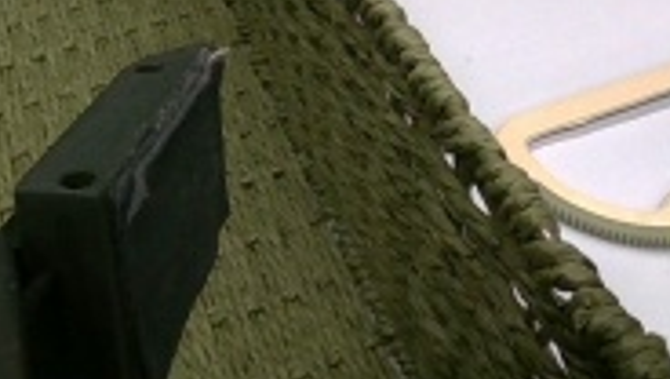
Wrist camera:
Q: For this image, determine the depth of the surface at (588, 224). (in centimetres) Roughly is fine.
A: ~26 centimetres
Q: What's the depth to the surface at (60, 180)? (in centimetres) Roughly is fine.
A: ~8 centimetres
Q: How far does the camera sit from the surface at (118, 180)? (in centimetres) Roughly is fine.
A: ~8 centimetres
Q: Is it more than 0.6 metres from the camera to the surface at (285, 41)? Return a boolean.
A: false
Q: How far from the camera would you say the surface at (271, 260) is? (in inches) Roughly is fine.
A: ~10 inches
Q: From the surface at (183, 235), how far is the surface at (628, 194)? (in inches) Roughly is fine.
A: ~8 inches
